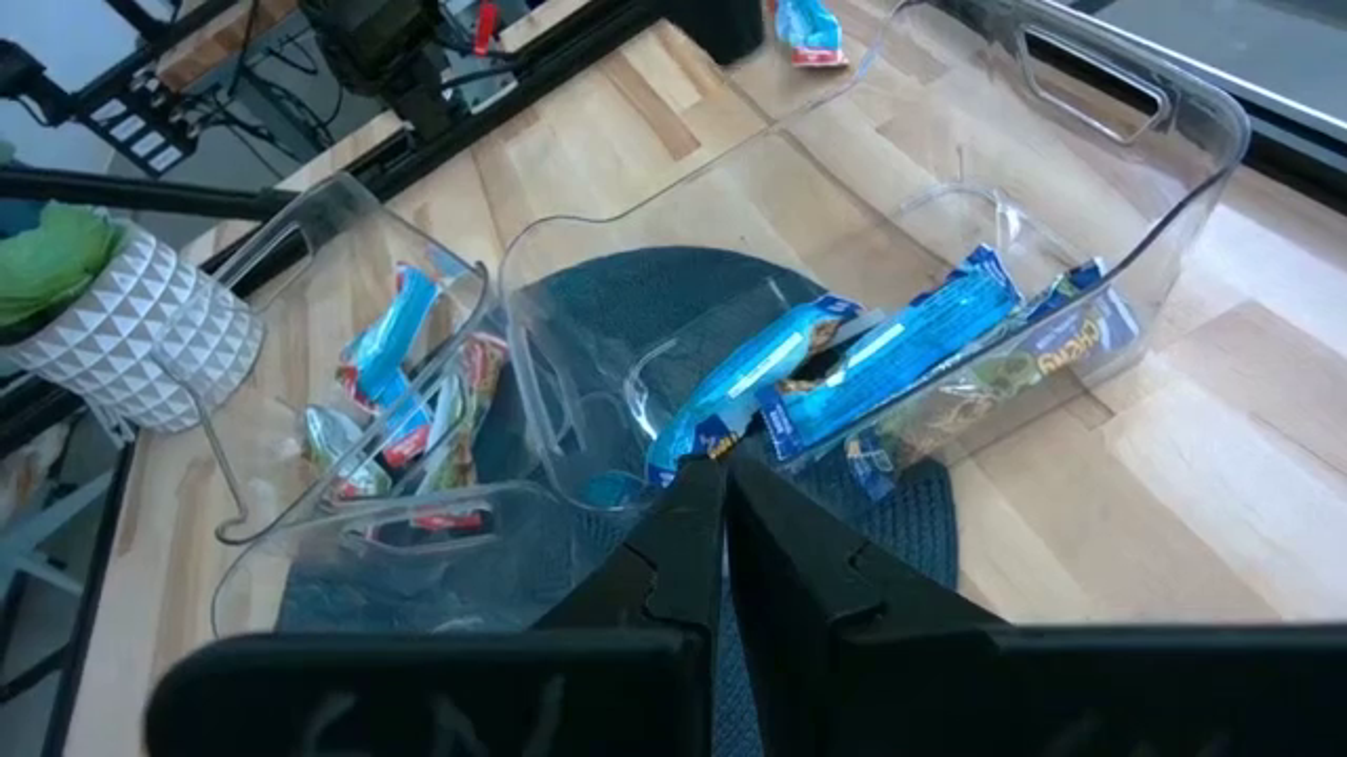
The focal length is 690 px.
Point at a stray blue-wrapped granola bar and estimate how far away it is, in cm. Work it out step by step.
Location: (811, 408)
Edge pixels: (769, 431), (1007, 276)
Span in the image = √((1007 − 769)² + (431 − 276)²) = 284 px
Actual span ≈ 12.9 cm
Depth = focal length × actual span ÷ span in the image = 690 × 12.9 ÷ 284 = 31.3 cm
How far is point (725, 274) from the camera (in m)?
0.41
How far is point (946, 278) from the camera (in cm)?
31.5
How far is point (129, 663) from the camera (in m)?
0.44
